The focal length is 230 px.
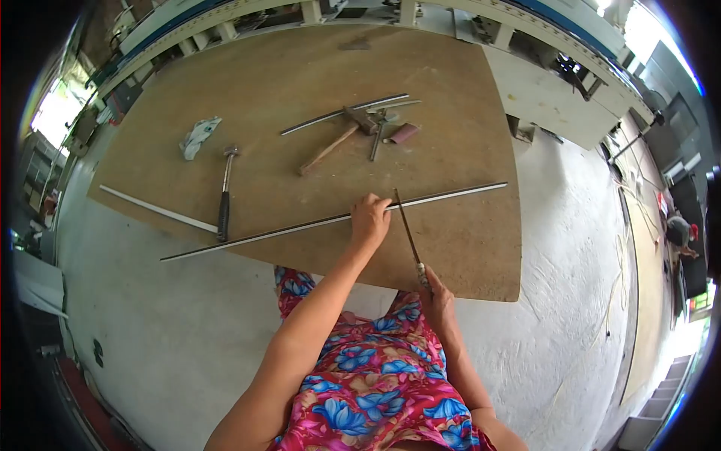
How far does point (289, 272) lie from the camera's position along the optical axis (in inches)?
22.63

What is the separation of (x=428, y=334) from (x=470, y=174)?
0.41 meters

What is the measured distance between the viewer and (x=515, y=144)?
1.21 m

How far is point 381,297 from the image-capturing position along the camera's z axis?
97.4cm

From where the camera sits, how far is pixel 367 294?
3.240ft

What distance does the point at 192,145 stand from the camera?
56.4cm

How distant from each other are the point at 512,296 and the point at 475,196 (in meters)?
0.27

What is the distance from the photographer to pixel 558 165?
3.839 feet

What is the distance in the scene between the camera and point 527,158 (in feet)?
3.89

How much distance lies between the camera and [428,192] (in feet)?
1.80

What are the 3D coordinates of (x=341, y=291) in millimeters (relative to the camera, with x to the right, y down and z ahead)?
(-45, 109, 383)

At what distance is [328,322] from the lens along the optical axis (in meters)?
0.36

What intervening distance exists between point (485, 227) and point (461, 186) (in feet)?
0.39

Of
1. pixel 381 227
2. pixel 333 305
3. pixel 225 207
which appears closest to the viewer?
pixel 333 305

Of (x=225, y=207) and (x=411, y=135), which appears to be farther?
(x=411, y=135)

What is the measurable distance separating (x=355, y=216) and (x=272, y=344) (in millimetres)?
294

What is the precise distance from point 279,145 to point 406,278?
1.568 ft

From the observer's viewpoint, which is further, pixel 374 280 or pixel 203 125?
pixel 203 125

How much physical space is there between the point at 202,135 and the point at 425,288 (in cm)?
80.2

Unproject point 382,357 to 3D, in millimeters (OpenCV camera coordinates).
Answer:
(24, 226, 358)

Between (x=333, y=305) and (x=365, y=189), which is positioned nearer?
(x=333, y=305)

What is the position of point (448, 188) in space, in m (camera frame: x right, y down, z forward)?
(0.202, -0.095, 0.551)

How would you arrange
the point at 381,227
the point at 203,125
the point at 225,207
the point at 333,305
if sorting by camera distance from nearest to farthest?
1. the point at 333,305
2. the point at 381,227
3. the point at 225,207
4. the point at 203,125
